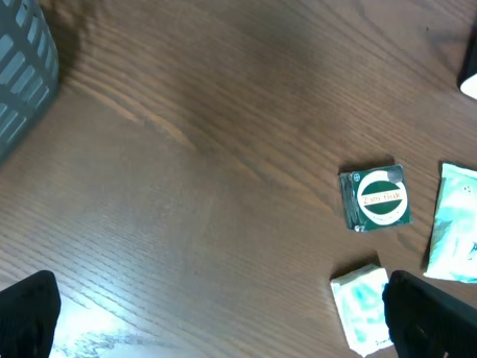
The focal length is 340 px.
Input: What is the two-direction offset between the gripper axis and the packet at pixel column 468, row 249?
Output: right by 0.262 m, down by 0.157 m
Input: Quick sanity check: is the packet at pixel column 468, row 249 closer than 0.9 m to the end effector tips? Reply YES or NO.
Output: YES
